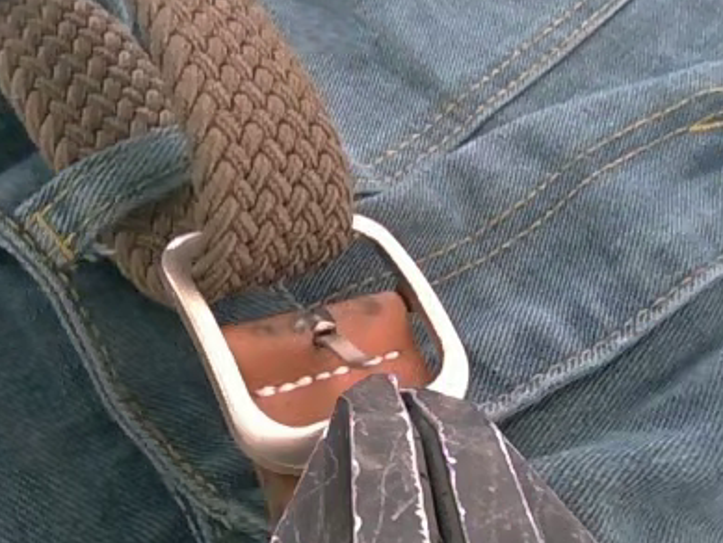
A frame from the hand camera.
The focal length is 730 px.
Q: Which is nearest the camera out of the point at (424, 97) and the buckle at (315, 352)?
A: The buckle at (315, 352) is closest.
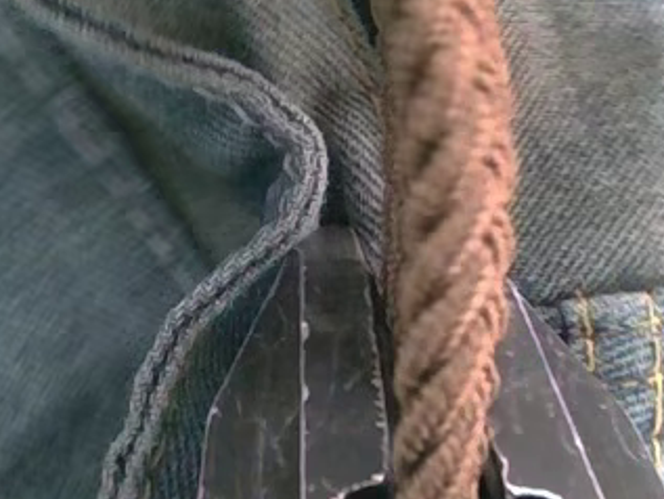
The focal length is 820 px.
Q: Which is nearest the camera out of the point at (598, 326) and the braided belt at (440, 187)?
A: The braided belt at (440, 187) is closest.
